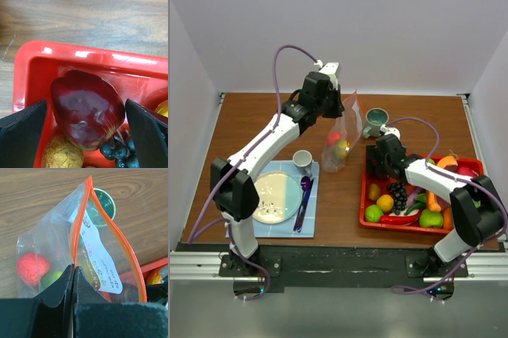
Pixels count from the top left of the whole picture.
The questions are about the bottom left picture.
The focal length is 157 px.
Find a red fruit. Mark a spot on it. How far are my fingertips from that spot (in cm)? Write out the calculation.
Where the fingertips would meet: at (75, 268), depth: about 14.8 cm
Red fruit: at (33, 268), depth: about 31.7 cm
Forward = object depth - fingertip depth = 31.7 - 14.8 = 16.9 cm
Right of the fingertips: about -9.4 cm
Down from the fingertips: about 2.6 cm
Total distance = sqrt(forward^2 + right^2 + down^2) = sqrt(16.9^2 + (-9.4)^2 + 2.6^2) = 19.5 cm
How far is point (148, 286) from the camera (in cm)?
35.0
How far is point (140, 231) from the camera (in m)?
0.479
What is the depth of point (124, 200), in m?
0.482
